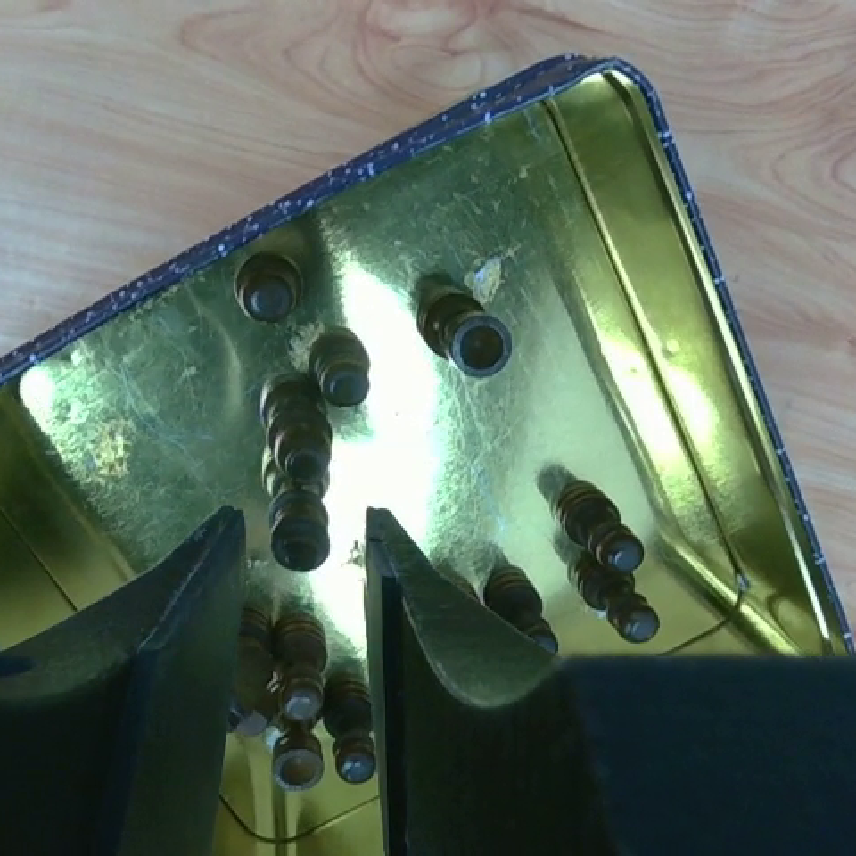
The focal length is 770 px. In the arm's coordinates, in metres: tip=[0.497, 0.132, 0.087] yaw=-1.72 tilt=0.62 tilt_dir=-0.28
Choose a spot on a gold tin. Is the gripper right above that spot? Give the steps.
Gold tin: at (43, 480)
Going straight down, the gripper lands at: (297, 484)
Offset right in the picture ~ -0.066 m
Offset up in the picture ~ -0.008 m
Picture right, in the arm's axes = (cos(yaw), sin(yaw)) = (cos(-1.72), sin(-1.72)) = (-0.149, -0.989)
Picture up, in the arm's axes = (-sin(yaw), cos(yaw)) = (0.989, -0.149)
Move = offset right * picture right + offset up * picture up = -0.066 * (-0.149, -0.989) + (-0.008) * (0.989, -0.149) = (0.002, 0.066) m
New position = tip + move = (0.497, 0.132) + (0.002, 0.066) = (0.499, 0.198) m
Length of the move = sqrt(0.002**2 + 0.066**2) = 0.066 m
Lined up (within 0.02 m)? 0.066 >= 0.02, so no
